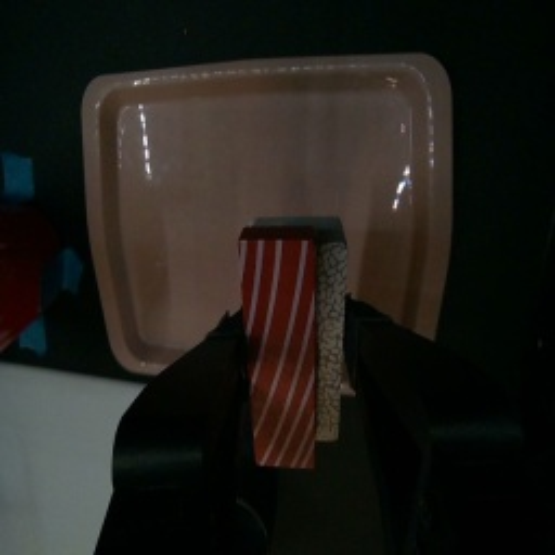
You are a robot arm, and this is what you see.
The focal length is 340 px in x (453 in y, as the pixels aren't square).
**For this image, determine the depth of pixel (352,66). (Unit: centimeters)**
around 20.9 cm

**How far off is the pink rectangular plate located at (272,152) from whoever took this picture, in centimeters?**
around 23.7 cm

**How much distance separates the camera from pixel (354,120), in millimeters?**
around 223 mm

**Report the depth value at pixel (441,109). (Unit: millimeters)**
around 207 mm

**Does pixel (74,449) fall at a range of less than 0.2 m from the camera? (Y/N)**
N

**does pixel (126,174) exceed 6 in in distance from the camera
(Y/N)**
Y

